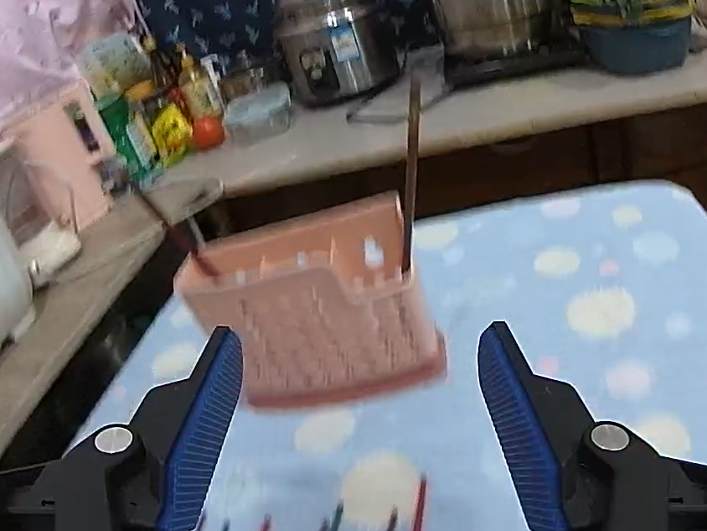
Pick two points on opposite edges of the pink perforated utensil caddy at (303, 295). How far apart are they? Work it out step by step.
Physical size ≈ 16.1 cm
Endpoints: (283, 222), (333, 403)
Apparent size = √((333 − 283)² + (403 − 222)²) = 188 px
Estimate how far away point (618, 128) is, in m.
0.858
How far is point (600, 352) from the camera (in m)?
0.376
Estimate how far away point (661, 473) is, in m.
0.062
